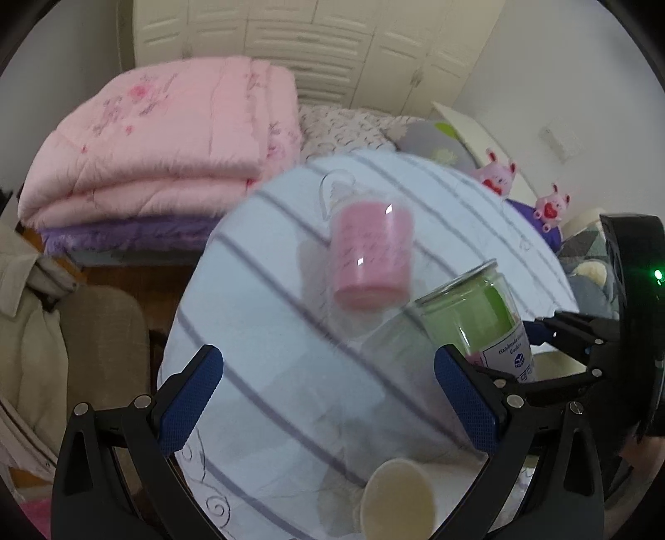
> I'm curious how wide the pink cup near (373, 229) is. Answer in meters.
0.056 m
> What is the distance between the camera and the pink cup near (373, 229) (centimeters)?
16.6 cm
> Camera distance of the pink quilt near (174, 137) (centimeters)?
48.4 cm
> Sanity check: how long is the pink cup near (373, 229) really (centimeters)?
8.1 cm
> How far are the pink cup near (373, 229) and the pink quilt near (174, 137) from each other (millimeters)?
600 mm
